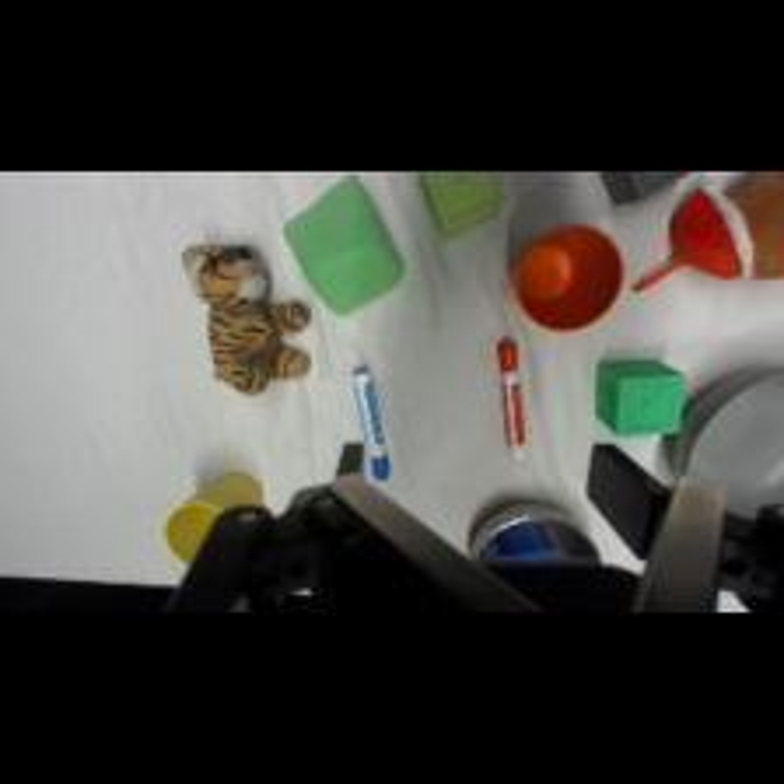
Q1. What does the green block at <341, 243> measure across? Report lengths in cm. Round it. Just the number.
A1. 8

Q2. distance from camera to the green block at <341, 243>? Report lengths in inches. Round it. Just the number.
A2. 14

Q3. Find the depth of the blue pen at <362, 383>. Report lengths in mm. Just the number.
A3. 423

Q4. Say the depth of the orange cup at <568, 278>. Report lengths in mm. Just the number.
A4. 390

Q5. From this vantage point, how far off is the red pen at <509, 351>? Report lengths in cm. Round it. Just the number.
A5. 41

